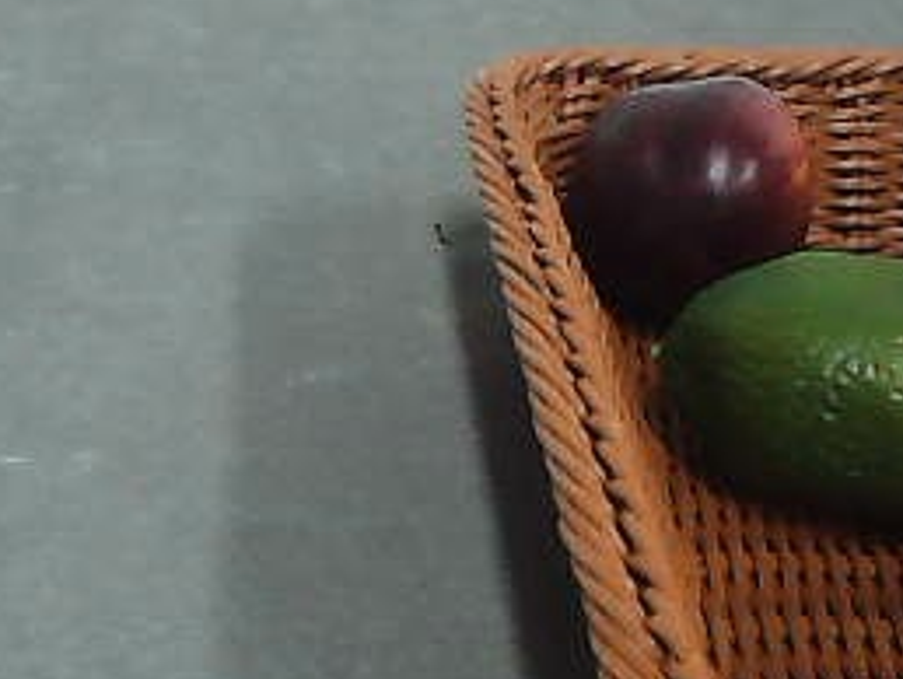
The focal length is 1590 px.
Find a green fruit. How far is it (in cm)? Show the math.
Pixel: (862, 386)
Opposite edges: (873, 257), (873, 519)
Size in pixels = 519 - 257 = 262 px
Real size ~ 5.5 cm
Depth = focal length * real size / size in pixels = 1590 * 5.5 / 262 = 33.4 cm
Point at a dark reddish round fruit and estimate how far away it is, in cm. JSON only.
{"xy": [691, 183], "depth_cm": 38.5}
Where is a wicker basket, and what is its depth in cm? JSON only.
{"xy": [771, 645], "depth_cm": 30.9}
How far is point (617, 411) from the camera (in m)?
0.291
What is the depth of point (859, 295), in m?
0.328
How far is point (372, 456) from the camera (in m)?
0.375
